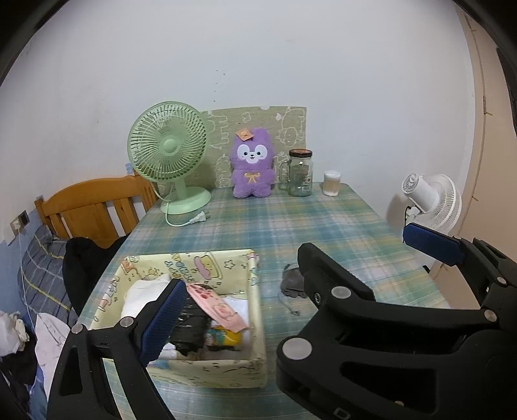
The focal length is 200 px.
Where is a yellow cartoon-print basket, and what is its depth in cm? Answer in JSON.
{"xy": [191, 255], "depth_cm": 25.2}
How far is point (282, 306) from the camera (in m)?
0.289
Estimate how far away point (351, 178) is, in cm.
71.3
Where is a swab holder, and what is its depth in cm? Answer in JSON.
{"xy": [332, 184], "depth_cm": 59.6}
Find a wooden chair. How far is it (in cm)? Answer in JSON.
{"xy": [94, 207], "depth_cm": 67.1}
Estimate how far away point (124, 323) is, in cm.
6.6
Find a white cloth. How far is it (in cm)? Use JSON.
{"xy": [145, 291], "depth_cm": 20.8}
